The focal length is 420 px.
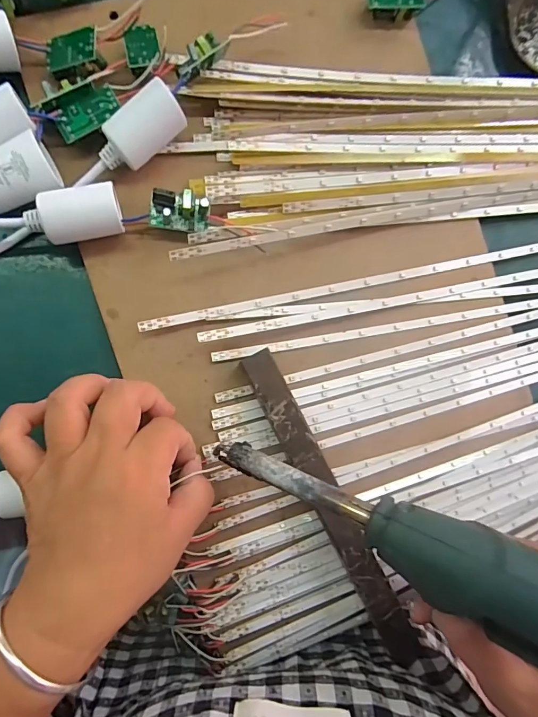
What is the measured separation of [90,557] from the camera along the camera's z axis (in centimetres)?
17.9

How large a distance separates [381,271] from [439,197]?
0.062m

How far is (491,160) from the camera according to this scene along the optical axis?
1.027ft

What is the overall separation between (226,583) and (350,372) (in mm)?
162

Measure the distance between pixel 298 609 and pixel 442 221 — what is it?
0.282 meters

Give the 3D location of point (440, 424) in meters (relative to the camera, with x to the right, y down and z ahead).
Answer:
(0.118, 0.048, 0.290)

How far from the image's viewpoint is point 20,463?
0.659 feet

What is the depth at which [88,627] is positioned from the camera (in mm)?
172

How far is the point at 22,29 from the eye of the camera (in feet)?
0.905

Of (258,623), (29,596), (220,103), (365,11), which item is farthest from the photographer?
(365,11)

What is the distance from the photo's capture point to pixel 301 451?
0.255 meters

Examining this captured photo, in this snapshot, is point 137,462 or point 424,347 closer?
point 137,462

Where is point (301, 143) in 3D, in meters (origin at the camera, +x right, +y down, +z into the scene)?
(0.020, -0.134, 0.286)

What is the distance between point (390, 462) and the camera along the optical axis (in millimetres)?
280

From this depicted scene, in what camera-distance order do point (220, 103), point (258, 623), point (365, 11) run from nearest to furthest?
point (258, 623) < point (220, 103) < point (365, 11)

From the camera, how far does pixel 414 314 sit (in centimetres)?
29.7

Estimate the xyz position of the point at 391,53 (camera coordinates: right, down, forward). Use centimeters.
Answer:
(8.3, -20.6, 32.1)

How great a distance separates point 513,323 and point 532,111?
143 mm

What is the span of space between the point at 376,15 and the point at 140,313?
0.257 meters

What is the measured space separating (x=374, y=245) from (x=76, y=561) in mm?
260

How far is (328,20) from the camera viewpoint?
12.27 inches

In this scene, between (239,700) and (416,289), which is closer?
(239,700)

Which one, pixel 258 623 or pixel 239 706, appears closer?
pixel 239 706
